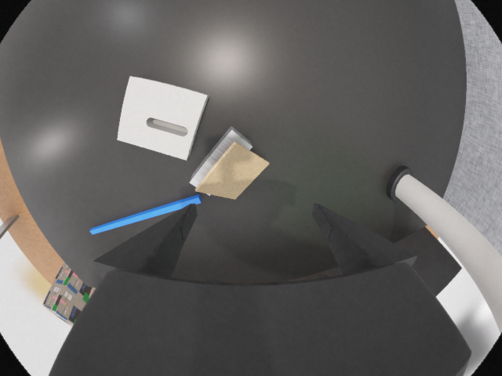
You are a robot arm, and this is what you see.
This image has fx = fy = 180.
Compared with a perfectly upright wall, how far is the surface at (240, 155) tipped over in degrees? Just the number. 56
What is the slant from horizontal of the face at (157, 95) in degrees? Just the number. 0
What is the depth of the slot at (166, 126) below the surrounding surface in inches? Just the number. 0.9
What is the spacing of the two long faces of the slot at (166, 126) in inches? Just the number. 0.5
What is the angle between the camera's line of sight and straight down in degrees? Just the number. 30
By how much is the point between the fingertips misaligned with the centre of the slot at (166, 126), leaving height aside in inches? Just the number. 4.3
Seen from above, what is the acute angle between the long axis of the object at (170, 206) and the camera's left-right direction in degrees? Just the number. 15
